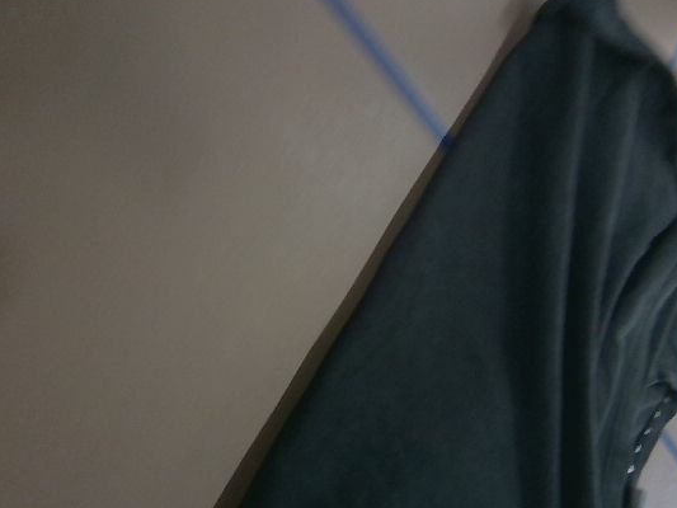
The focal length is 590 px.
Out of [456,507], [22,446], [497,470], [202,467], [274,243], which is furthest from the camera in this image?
[497,470]

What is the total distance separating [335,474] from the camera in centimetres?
28.9

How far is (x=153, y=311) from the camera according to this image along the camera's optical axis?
0.793 ft

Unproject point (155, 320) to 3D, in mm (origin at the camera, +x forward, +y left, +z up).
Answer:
(242, 74, -27)

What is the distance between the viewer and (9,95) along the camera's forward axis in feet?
0.694

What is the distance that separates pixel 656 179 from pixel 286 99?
36.7cm

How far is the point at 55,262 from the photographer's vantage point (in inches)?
8.68

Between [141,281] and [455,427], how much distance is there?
0.202 metres

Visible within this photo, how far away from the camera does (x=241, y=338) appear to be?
265 millimetres

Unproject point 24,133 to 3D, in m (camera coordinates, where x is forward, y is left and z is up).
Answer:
(0.214, 0.110, 0.042)

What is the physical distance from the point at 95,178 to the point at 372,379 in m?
0.163

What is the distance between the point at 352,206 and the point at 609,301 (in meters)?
0.254

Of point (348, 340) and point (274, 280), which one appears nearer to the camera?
point (274, 280)

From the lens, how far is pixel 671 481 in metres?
0.532

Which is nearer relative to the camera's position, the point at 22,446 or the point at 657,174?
the point at 22,446

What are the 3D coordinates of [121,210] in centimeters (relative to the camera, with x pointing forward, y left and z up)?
(23.4, 8.4, 1.7)

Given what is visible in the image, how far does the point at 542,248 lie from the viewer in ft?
1.225

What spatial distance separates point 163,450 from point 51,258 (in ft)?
0.292

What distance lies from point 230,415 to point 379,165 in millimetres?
146

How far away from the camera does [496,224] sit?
1.186 ft

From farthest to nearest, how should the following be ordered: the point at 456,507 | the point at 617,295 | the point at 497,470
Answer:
the point at 617,295 → the point at 497,470 → the point at 456,507

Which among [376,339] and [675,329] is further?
[675,329]

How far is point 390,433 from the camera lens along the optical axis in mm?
312
